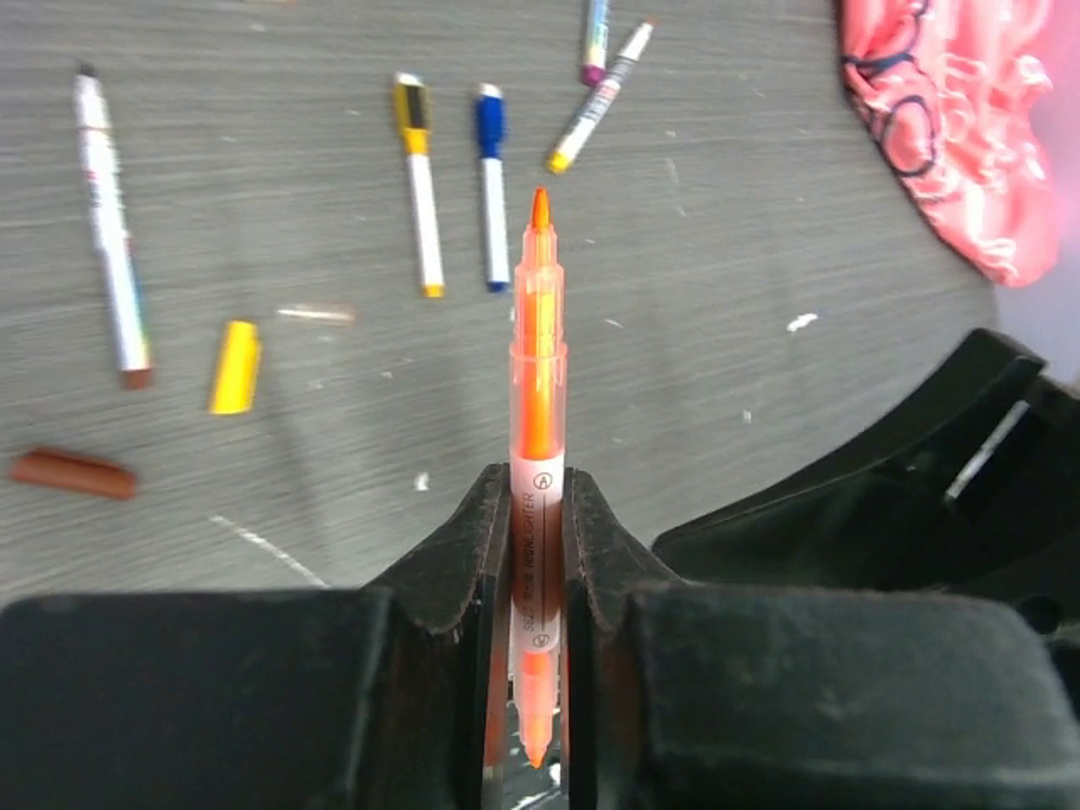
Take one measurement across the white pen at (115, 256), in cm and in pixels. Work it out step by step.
Real size ≈ 13.7 cm
Opposite edges: (83, 63), (137, 389)
Size in the image = √((137 - 83)² + (389 - 63)²) = 330 px
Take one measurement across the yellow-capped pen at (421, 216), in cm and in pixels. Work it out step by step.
Real size ≈ 11.1 cm
Opposite edges: (408, 75), (429, 295)
Size in the image = √((429 - 408)² + (295 - 75)²) = 221 px
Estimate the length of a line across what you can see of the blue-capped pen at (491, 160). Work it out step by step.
Real size ≈ 11.0 cm
Opposite edges: (489, 84), (495, 290)
Size in the image = √((495 - 489)² + (290 - 84)²) = 206 px
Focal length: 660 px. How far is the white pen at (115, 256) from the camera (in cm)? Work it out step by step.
Distance from the camera = focal length · real size / size in the image = 660 · 13.7 / 330 = 27.4 cm
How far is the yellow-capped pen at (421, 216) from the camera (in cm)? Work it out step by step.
Distance from the camera = focal length · real size / size in the image = 660 · 11.1 / 221 = 33.1 cm
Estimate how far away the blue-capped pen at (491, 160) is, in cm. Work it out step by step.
Distance from the camera = focal length · real size / size in the image = 660 · 11.0 / 206 = 35.2 cm
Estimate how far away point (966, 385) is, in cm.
18.7
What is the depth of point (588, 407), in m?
0.39
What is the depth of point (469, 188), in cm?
35.6
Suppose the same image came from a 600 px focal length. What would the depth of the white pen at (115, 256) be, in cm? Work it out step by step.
Distance from the camera = focal length · real size / size in the image = 600 · 13.7 / 330 = 24.9 cm
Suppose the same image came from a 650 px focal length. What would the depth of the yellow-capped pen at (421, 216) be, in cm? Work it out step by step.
Distance from the camera = focal length · real size / size in the image = 650 · 11.1 / 221 = 32.6 cm
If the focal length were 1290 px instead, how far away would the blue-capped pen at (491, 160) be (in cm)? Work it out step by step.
Distance from the camera = focal length · real size / size in the image = 1290 · 11.0 / 206 = 68.9 cm
